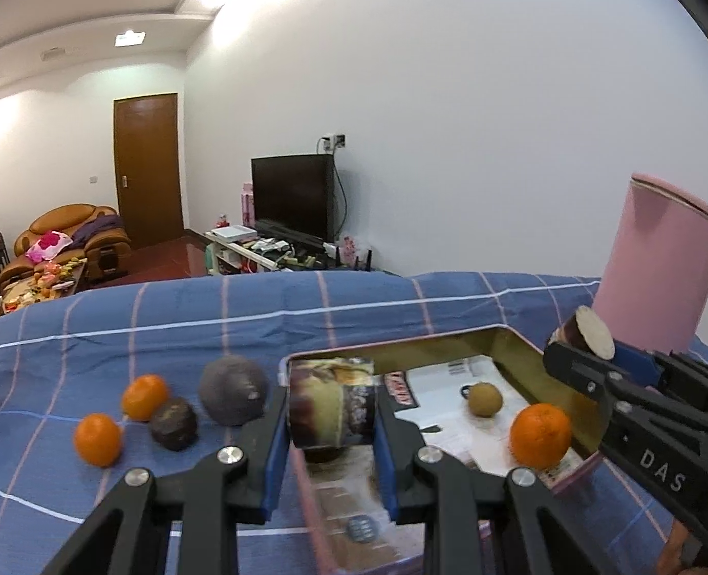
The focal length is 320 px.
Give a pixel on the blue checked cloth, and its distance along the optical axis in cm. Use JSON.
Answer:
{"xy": [339, 305], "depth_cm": 27.5}

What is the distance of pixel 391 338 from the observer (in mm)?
269

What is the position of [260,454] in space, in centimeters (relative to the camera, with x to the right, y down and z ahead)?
(-2.5, 4.5, 7.4)

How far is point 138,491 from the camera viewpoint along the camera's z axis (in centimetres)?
5.0

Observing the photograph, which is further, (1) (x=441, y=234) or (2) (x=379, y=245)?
(2) (x=379, y=245)

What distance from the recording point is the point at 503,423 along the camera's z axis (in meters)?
0.207

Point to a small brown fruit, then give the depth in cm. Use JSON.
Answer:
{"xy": [485, 400], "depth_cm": 21.0}

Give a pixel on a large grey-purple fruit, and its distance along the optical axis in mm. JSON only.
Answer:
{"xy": [234, 397], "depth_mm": 178}

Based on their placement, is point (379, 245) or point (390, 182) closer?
point (390, 182)

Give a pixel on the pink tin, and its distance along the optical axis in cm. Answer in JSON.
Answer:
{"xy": [508, 344], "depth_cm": 25.7}

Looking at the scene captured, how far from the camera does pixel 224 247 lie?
206.5 cm

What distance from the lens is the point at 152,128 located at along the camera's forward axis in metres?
3.078

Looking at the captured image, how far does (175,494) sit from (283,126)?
2.145 metres

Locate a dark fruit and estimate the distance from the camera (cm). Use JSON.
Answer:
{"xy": [173, 424], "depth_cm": 16.4}

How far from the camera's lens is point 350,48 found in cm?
128.1

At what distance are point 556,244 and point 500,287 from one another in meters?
0.793

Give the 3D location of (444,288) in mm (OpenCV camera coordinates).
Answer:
(91, 0, 306)

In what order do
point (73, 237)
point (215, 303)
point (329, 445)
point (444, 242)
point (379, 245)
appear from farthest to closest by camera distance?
point (73, 237) > point (379, 245) > point (444, 242) > point (215, 303) > point (329, 445)

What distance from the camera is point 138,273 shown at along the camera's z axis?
2.652 m

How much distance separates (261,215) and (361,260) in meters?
0.914

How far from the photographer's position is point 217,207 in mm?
2943

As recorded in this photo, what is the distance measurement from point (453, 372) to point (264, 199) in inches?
73.52
